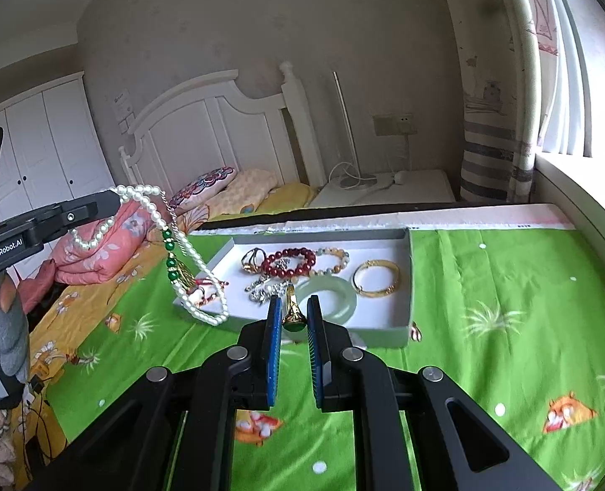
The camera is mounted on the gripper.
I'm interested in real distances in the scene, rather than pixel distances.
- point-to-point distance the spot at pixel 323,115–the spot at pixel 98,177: 2035 mm
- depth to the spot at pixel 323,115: 993 mm
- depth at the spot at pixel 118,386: 229 mm
